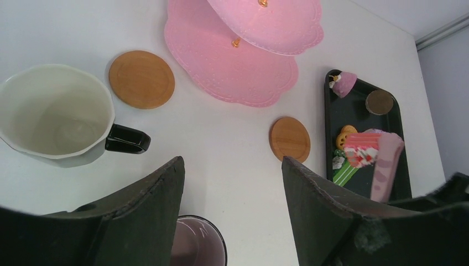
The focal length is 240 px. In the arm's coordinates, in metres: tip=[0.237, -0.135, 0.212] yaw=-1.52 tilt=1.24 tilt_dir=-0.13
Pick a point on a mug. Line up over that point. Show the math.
Mug: pixel (59, 127)
Going straight down, the gripper lands at: (167, 188)
Error right in the image ≈ -0.132 m
Error up in the image ≈ 0.064 m
Image right, in the arm's axes = (cos(yaw), sin(yaw)) = (cos(-1.52), sin(-1.52)) = (0.051, -0.999)
Image up, in the arm's axes = (-sin(yaw), cos(yaw)) = (0.999, 0.051)
Move = error right · image right + error up · image up = -0.132 · (0.051, -0.999) + 0.064 · (0.999, 0.051) = (0.057, 0.135) m
New position = tip + move = (0.237, -0.135) + (0.057, 0.135) = (0.294, 0.000) m
Length of the move = √(0.057² + 0.135²) = 0.147 m
Already lined up (within 0.02 m)? 0.147 ≥ 0.02, so no
